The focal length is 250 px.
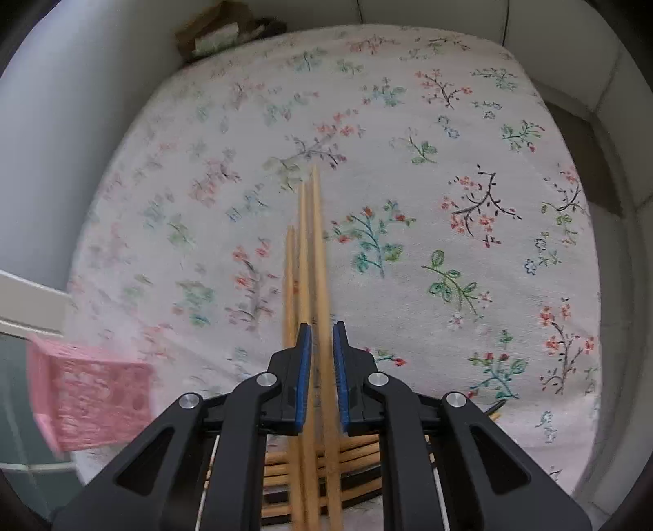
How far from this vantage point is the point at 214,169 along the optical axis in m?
0.176

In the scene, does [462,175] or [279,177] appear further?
[279,177]

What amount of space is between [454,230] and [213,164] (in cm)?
18.1

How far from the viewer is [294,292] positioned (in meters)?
0.136

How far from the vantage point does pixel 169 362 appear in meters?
0.145

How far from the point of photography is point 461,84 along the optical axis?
0.455 feet

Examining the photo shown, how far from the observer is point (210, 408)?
0.210ft

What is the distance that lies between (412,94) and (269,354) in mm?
204

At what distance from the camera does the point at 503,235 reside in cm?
11.1

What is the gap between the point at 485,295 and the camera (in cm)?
10.8

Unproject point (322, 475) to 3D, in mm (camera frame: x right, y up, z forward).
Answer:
(0, -99, 93)

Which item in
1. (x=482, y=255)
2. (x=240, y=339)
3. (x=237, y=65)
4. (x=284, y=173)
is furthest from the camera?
(x=237, y=65)

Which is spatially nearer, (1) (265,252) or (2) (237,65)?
(1) (265,252)

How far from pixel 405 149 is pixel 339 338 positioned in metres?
0.119

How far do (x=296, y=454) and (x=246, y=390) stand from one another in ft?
0.205

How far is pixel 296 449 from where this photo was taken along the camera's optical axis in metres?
0.101

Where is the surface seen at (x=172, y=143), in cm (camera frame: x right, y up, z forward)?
(-15.9, 13.6, 20.9)

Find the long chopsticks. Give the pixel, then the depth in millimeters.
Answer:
[304, 262], 137 millimeters
